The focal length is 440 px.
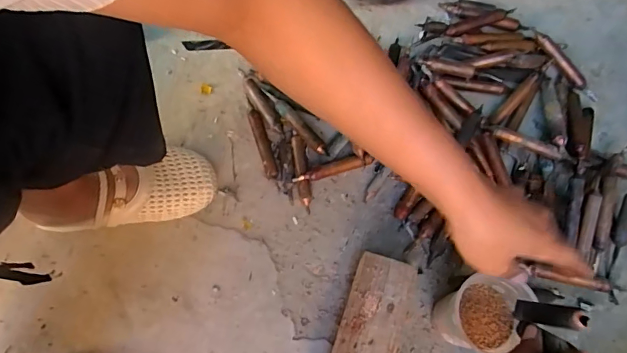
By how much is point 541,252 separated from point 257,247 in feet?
1.181

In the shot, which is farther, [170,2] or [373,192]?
[373,192]

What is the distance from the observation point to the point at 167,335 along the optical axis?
1.846 ft

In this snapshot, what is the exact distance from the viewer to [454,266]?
0.601 m

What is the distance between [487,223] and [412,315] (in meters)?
0.289

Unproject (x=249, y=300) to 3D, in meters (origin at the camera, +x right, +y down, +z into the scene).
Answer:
(-0.083, 0.161, 0.574)

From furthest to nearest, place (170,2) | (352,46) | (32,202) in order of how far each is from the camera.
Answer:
(32,202) → (352,46) → (170,2)

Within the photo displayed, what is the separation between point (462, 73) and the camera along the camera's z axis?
64.1cm

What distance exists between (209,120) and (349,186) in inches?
9.00

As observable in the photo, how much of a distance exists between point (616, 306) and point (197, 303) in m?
0.538

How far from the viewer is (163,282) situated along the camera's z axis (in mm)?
577

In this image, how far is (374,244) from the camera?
604 mm

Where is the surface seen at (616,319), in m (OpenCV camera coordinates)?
(0.388, 0.183, 0.566)

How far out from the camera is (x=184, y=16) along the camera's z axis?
0.256 metres

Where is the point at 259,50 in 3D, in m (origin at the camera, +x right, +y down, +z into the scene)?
(-0.036, -0.084, 0.296)

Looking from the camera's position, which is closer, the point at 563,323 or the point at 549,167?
the point at 563,323

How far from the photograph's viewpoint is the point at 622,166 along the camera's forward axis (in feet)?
2.017

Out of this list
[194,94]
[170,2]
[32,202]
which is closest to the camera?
[170,2]

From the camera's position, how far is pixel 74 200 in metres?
0.522

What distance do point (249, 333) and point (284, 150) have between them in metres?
0.251

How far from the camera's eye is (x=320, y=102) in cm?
31.2

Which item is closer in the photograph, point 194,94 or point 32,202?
point 32,202

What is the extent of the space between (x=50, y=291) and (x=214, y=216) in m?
0.232
